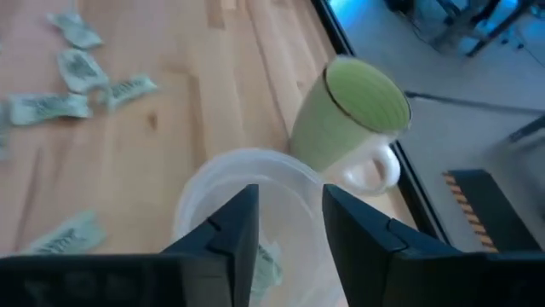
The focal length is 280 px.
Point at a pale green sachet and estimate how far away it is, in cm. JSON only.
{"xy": [35, 107], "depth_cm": 22.5}
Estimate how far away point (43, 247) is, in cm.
17.9
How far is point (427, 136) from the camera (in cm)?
194.6
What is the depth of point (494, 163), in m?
2.064
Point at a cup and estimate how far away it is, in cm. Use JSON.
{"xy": [352, 119], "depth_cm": 21.1}
